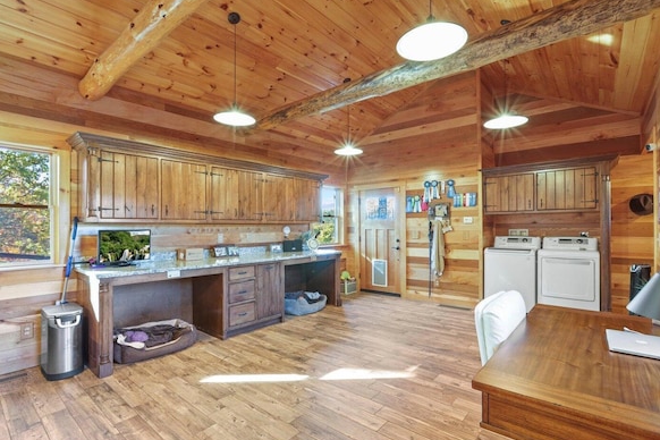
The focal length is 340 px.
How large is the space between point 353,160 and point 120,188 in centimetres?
431

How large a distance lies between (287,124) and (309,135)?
1.71 ft

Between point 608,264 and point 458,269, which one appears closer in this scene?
point 608,264

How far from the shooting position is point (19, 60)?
10.3ft

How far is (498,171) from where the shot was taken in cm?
522

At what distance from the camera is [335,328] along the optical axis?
4339 millimetres

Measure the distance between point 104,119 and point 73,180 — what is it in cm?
76

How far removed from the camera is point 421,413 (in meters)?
2.40

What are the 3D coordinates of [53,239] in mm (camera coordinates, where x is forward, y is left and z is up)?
(3393, 2757, -200)

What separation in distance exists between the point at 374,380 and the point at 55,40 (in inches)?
163

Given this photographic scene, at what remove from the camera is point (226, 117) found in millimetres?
3488

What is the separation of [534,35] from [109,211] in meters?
4.19

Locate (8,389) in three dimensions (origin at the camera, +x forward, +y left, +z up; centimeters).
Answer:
(275, 262, -138)

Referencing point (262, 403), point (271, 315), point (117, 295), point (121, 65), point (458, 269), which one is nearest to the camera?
point (262, 403)

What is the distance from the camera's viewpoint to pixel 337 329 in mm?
4296

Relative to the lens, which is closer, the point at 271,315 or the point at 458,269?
the point at 271,315

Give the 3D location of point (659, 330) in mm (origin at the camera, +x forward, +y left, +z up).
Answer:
(1719, -1645, -553)

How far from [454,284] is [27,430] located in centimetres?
525

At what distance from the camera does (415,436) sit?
84.5 inches

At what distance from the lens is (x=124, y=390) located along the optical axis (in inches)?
107

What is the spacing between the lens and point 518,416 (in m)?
1.07

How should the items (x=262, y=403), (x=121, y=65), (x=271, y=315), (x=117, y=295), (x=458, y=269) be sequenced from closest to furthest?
(x=262, y=403) < (x=121, y=65) < (x=117, y=295) < (x=271, y=315) < (x=458, y=269)
